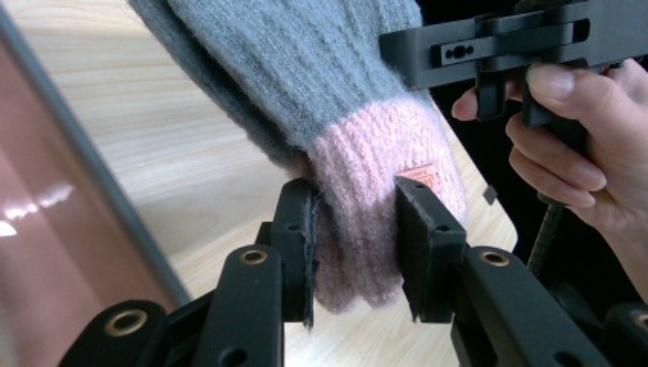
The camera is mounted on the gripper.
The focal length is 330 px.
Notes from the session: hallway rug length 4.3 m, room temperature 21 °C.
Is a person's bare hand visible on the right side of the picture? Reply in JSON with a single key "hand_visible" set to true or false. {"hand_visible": true}
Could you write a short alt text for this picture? A black gripper holds a fuzzy grey and pink knitted item above a pale wood-grain surface.
In this image, which is closer: point (393, 217) or point (83, 294)? Point (393, 217).
nearer the camera? point (361, 87) or point (19, 265) Point (361, 87).
What's the distance from my viewpoint to the pink cuff at (382, 153), in inches? Round it. Around 4 inches.
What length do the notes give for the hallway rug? 4.3 m
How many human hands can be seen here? One hand
How far off is point (315, 217) from whoever took this picture, in inches? Round it. Around 4 inches.
